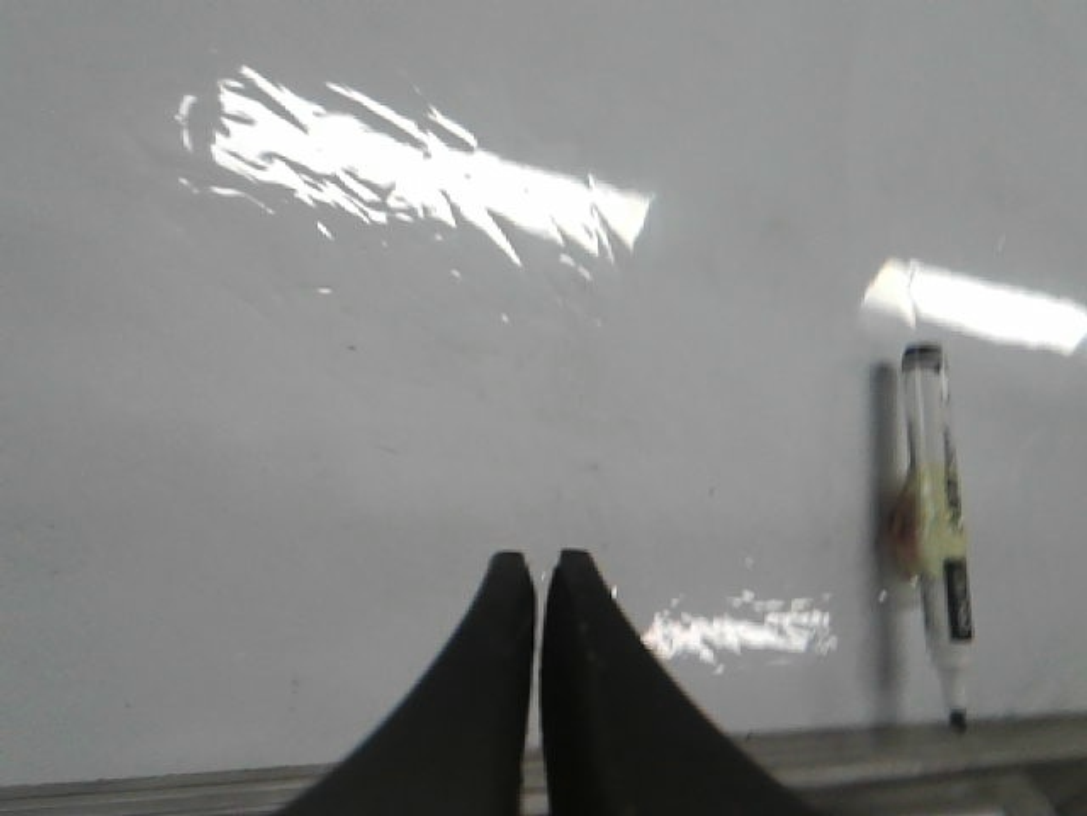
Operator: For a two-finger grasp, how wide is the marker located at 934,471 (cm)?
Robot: 1.7 centimetres
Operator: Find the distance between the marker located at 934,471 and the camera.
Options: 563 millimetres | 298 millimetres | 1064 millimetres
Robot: 298 millimetres
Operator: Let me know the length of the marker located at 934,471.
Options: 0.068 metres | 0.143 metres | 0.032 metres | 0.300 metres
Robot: 0.143 metres
